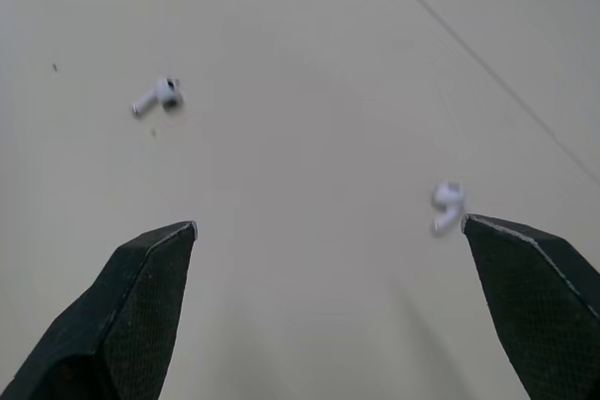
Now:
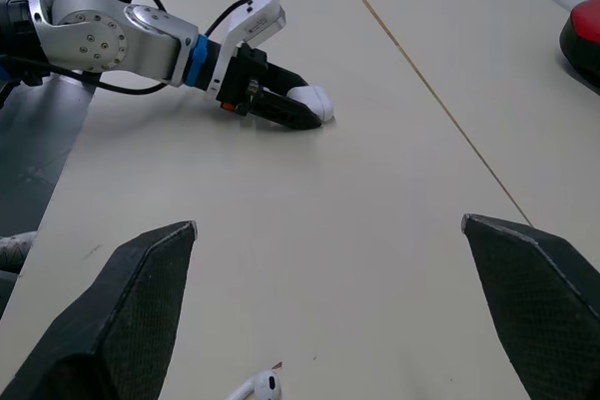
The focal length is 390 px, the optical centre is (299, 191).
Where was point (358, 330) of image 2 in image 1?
[248, 50]
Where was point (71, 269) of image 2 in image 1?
out of view
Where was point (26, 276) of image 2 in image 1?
out of view
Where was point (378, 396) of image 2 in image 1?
[272, 89]
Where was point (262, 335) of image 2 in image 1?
[157, 64]
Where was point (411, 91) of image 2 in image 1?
out of view
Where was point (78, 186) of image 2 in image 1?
out of view
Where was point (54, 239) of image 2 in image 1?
out of view
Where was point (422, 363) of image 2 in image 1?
[307, 63]
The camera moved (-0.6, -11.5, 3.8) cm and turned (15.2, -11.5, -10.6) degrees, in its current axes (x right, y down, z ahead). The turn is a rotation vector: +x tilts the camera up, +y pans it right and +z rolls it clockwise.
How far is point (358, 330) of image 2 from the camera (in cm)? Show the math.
Match in image 1: (248, 50)
Lens distortion: small
Corrected for the turn = (248, 50) rotated by (-15.2, 11.5, 10.6) degrees = (343, 159)
Disparity in y = 159 - 330 = -171 px
Pixels from centre = 159 - 191 = -32 px
Depth = (focal length * move down - pixels from centre * move ahead) / disparity = (390 * (-11.5) - (-32) * 3.8) / (-171) = (-4485 - (-121.6)) / (-171) = -4363.4 / (-171) = 25.5 cm
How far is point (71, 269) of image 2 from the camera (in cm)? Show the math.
Match in image 1: out of view, so can't triangulate
Depth by eye: about 26.8 cm
